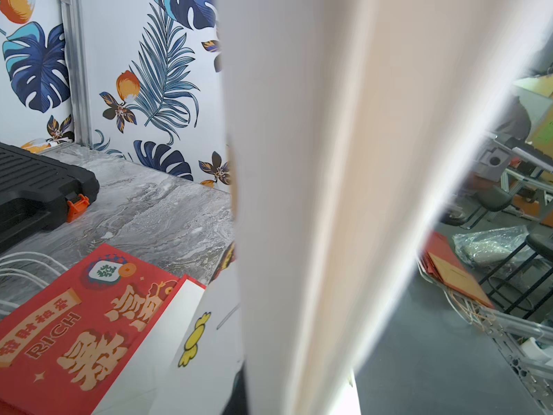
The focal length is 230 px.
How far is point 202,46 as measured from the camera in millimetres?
620

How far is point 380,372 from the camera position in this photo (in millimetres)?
428

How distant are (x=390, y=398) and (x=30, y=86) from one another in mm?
1026

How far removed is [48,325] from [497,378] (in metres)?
0.806

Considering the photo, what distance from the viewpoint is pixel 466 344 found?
544 mm

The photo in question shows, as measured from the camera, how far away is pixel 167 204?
24.14 inches

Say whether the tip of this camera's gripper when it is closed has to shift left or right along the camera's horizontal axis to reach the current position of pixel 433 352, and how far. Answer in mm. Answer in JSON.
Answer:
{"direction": "right", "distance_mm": 328}

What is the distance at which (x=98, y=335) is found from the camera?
32.9 centimetres

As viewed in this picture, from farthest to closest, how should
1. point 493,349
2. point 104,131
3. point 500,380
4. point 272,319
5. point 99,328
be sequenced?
1. point 104,131
2. point 493,349
3. point 500,380
4. point 99,328
5. point 272,319

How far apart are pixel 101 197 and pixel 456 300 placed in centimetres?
93.3

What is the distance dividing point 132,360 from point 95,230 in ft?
0.915

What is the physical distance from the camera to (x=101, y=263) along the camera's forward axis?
408 millimetres

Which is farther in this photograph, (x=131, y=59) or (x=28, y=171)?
(x=131, y=59)

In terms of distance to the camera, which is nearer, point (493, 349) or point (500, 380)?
point (500, 380)

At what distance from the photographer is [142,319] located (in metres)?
0.363

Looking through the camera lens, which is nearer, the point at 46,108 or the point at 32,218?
the point at 32,218

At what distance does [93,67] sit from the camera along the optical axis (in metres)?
0.674

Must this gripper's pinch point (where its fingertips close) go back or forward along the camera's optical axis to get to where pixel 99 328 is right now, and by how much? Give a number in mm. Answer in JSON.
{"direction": "forward", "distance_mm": 238}

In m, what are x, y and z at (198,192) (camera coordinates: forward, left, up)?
(0.702, 0.236, 0.044)

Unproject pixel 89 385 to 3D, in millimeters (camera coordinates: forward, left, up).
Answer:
(289, 226, -201)

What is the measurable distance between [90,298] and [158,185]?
36.6 cm

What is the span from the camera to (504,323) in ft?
2.031

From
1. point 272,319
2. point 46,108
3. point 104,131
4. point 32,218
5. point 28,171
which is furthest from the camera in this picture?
point 104,131

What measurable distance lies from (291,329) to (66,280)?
46.6 centimetres

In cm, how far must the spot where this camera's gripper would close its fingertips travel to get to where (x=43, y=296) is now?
42.5

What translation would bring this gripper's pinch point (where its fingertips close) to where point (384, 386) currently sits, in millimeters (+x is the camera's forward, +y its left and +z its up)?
(313, -184, -239)

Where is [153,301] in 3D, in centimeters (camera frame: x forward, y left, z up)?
(38.8, 20.3, -14.4)
